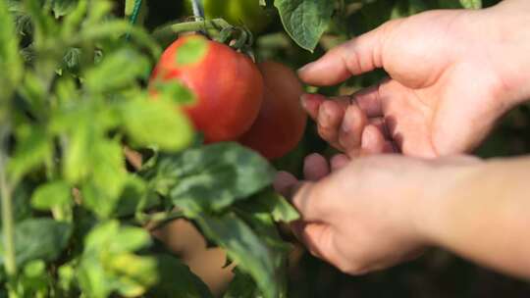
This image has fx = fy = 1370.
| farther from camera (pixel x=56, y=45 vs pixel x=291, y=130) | pixel x=291, y=130 |
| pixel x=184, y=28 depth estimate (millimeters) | 1015 |
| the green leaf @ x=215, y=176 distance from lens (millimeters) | 866 |
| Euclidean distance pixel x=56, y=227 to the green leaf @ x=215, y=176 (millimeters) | 105 |
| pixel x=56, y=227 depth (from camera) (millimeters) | 839 |
